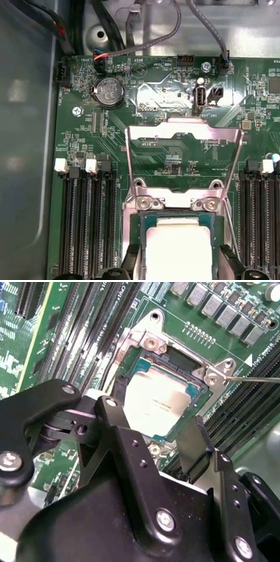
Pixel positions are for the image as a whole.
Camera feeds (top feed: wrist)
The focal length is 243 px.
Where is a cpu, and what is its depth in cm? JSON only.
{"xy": [177, 256], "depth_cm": 15.0}
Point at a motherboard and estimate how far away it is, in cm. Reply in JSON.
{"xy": [181, 146], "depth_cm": 17.6}
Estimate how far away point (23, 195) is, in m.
0.14
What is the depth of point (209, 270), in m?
0.15
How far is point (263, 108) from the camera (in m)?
0.18
